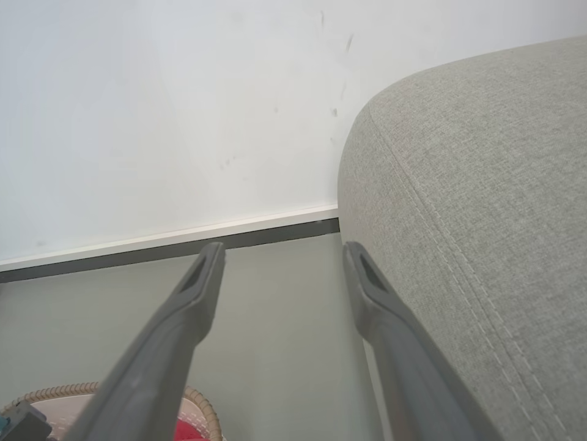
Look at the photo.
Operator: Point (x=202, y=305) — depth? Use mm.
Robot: About 83 mm from the camera.
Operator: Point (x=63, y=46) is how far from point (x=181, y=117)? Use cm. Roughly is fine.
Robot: I'd say 18 cm.
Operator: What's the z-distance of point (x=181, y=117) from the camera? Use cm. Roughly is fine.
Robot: About 48 cm.
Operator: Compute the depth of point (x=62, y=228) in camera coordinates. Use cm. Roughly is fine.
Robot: Somewhere near 63 cm.
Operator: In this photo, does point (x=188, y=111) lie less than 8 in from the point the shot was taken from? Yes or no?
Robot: No.
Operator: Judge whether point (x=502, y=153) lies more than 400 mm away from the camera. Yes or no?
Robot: No.
